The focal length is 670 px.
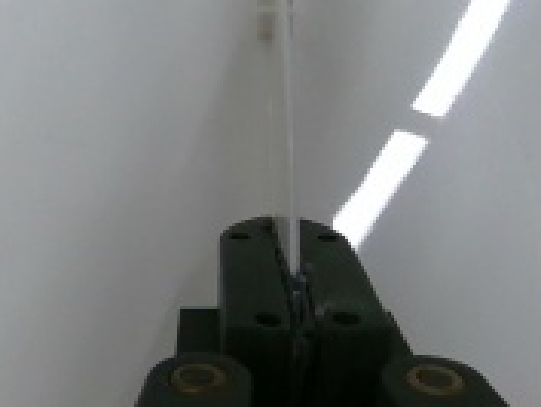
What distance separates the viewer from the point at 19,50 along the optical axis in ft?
0.564

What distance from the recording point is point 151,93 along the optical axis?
6.77 inches

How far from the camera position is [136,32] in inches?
6.77

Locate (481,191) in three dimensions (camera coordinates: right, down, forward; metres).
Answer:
(0.052, -0.003, 0.170)

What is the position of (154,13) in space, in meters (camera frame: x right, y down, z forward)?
(-0.030, -0.049, 0.172)

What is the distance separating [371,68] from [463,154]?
3.1 centimetres

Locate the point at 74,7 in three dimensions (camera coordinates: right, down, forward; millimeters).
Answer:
(-51, -51, 172)

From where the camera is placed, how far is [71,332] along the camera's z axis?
0.172 metres

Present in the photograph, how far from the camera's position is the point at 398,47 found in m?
0.171

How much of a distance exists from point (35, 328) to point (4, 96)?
62mm

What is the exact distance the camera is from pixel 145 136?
0.564 feet

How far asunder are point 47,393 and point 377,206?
0.328 ft

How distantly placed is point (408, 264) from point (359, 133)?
0.035 metres

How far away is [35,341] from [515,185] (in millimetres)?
130

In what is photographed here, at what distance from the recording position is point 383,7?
0.171 m

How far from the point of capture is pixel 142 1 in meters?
0.172

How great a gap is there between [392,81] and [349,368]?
0.105 m

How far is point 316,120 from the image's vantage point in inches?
6.73
